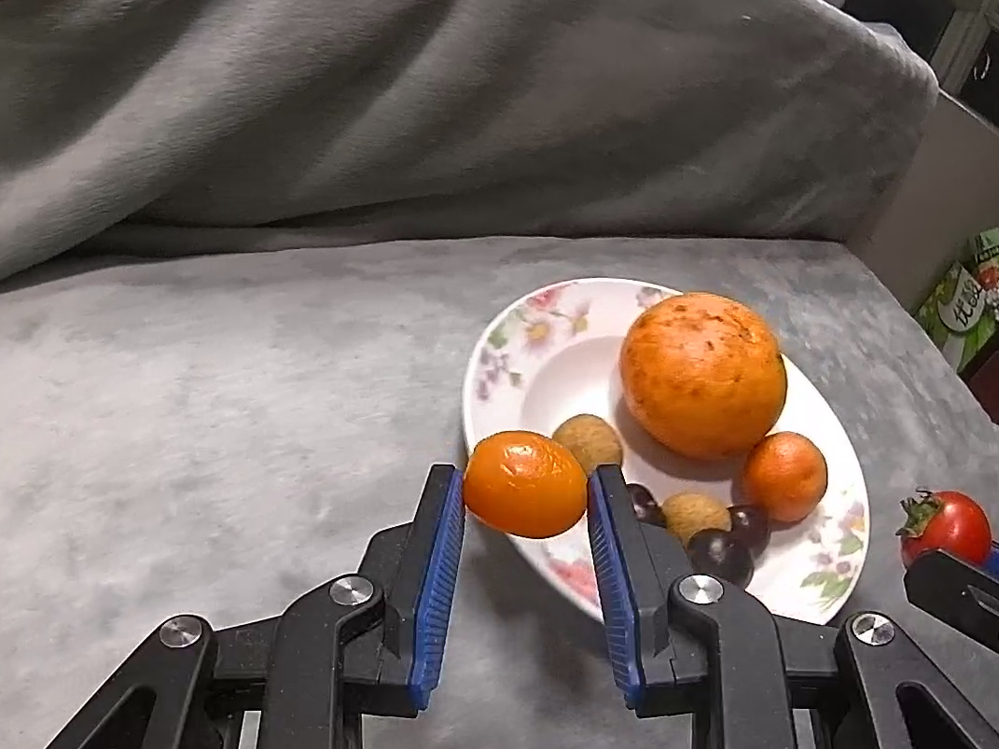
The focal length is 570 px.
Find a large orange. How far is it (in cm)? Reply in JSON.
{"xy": [700, 360], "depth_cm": 20.4}
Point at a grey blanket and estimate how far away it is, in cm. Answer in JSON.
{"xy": [281, 36], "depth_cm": 19.3}
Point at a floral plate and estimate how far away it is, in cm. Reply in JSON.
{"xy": [545, 365], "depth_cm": 23.6}
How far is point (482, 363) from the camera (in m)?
0.210
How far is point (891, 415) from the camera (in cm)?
30.8
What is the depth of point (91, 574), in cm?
13.3
